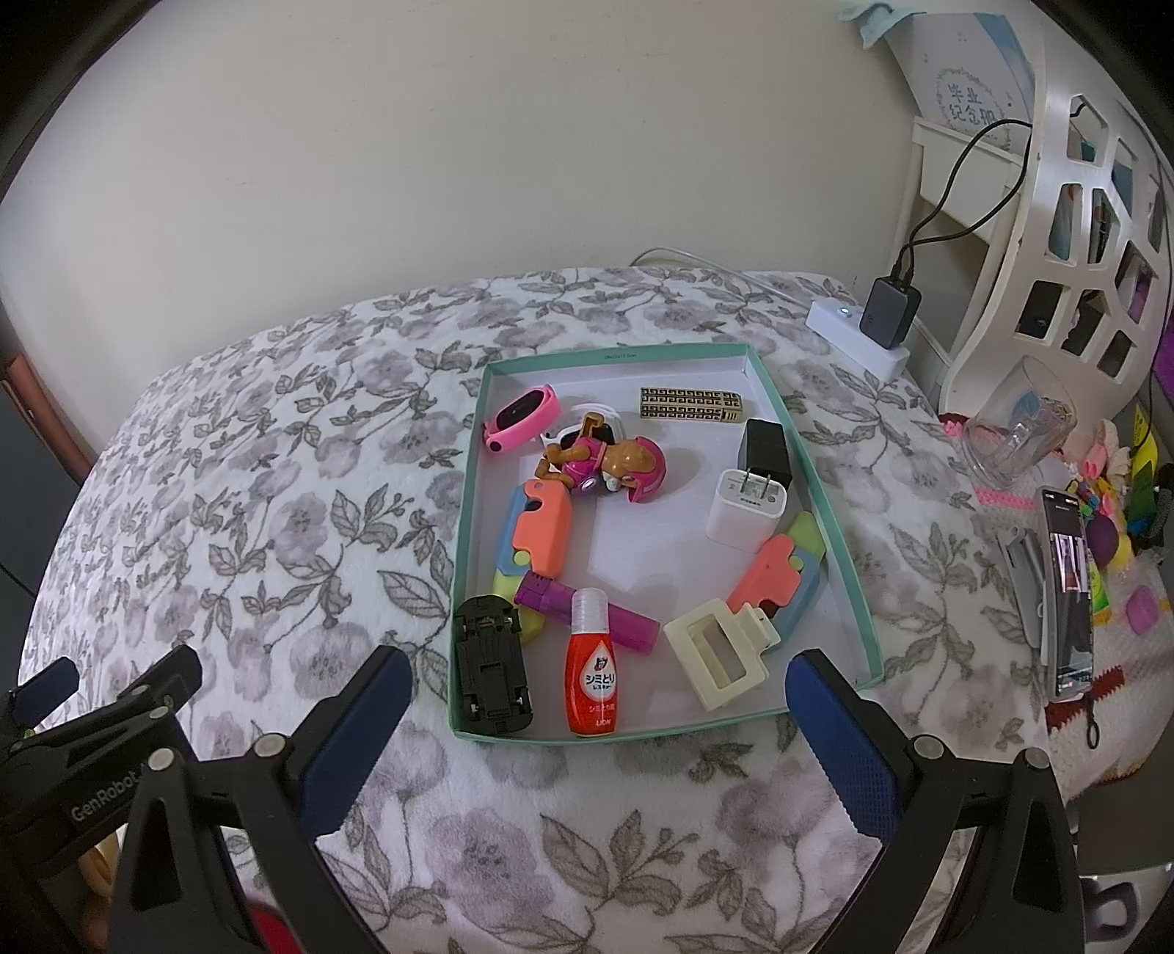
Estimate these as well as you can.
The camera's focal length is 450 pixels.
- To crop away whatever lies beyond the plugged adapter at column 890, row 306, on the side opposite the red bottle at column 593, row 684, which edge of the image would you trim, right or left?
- right
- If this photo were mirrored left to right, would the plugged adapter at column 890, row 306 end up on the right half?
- no
